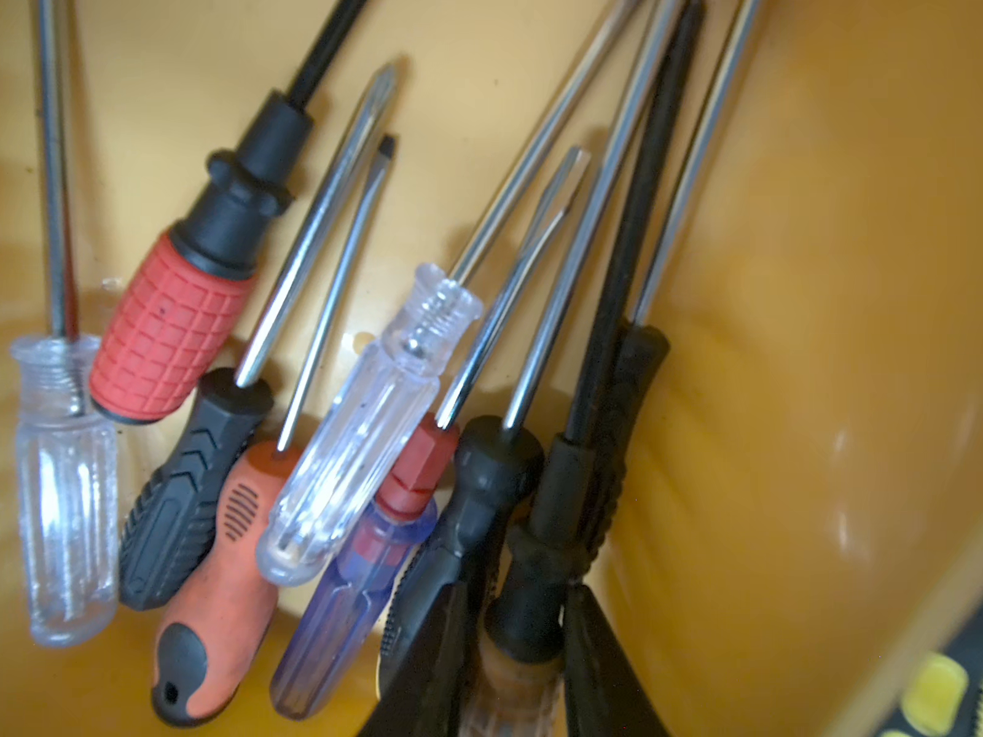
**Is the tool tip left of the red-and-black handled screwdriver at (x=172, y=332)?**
no

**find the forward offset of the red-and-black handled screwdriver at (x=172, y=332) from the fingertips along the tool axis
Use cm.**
2.2cm

